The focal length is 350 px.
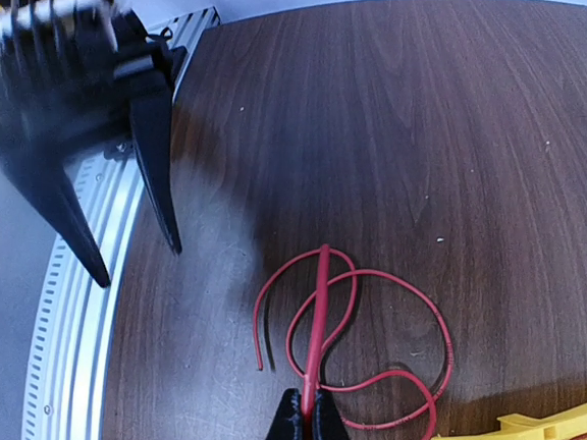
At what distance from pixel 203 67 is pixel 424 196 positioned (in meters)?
0.330

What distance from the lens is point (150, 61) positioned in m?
0.142

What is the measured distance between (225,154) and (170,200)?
190 millimetres

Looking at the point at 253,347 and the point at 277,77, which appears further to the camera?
the point at 277,77

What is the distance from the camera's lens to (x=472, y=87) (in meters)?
0.304

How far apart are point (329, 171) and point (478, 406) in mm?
224

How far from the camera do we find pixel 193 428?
230mm

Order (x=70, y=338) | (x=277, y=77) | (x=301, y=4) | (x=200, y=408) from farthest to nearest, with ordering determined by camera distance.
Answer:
(x=301, y=4) > (x=277, y=77) > (x=70, y=338) > (x=200, y=408)

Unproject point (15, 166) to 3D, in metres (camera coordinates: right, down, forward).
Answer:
(-0.120, -0.023, 0.115)

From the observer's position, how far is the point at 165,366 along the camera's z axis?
258 mm

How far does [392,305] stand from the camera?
23.7 cm

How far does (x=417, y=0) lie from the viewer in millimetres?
389

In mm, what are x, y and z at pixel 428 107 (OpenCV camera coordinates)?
(130, -109, 304)

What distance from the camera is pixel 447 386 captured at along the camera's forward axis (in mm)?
202

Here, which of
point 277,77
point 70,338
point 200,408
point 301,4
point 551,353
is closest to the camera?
point 551,353

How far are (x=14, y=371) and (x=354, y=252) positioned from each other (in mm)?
409

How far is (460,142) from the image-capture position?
0.918 feet

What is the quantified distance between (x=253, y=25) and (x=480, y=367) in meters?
0.488

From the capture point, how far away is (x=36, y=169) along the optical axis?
12.0 centimetres

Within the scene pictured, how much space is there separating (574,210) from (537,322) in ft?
0.344

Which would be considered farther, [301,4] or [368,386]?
[301,4]

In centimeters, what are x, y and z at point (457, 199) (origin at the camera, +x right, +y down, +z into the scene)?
(13.2, -1.7, 25.8)
